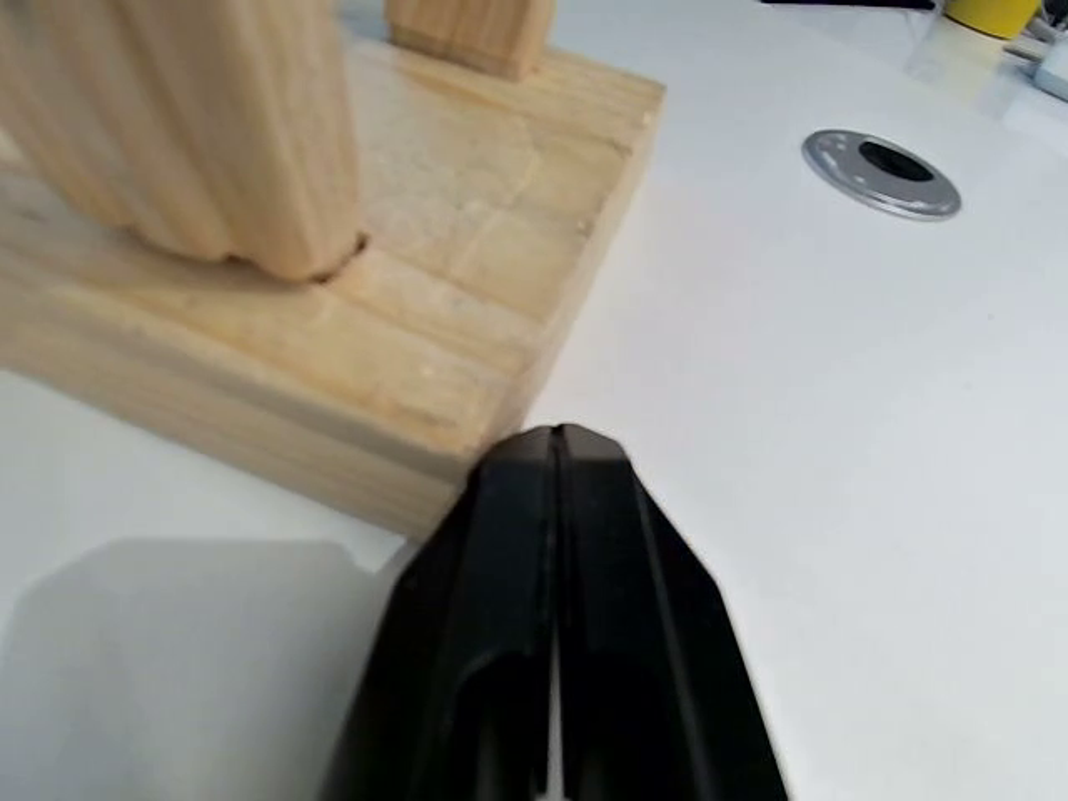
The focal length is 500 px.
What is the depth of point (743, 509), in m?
0.092
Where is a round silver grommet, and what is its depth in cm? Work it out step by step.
Position in the image: (885, 176)
Edges: (807, 140), (959, 209)
Apparent span = sqrt((959 - 807)^2 + (209 - 140)^2) = 167 px
Physical span: about 5.9 cm
Distance = focal length * physical span / apparent span = 500 * 5.9 / 167 = 17.7 cm
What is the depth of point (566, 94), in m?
0.151
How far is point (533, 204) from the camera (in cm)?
11.7
